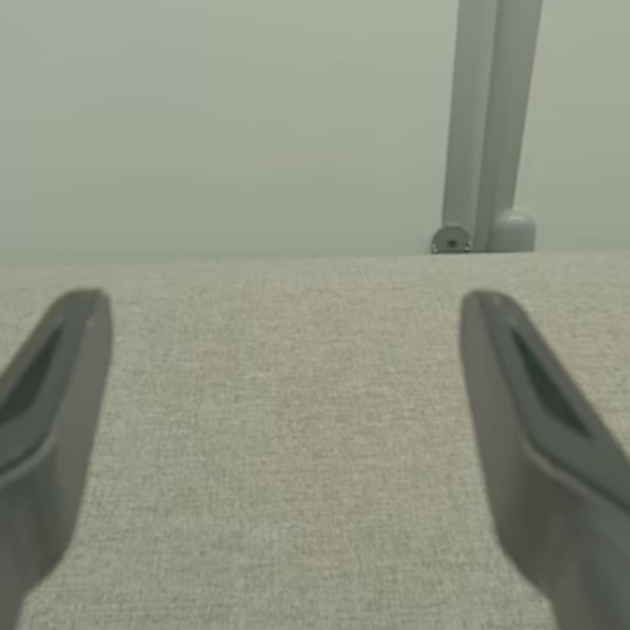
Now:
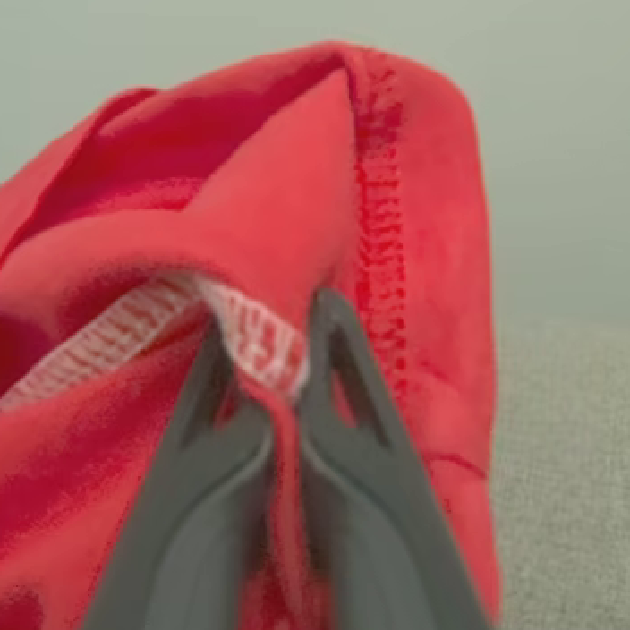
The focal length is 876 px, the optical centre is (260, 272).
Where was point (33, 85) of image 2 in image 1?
out of view
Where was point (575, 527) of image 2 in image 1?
out of view
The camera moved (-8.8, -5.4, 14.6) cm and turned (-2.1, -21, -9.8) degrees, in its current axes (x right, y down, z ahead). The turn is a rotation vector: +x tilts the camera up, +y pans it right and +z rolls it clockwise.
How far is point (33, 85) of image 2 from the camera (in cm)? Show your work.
Same point in image 1: out of view, so can't triangulate
Depth ≈ 75.8 cm
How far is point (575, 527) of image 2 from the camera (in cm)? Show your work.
Same point in image 1: out of view, so can't triangulate
Depth ≈ 26.4 cm
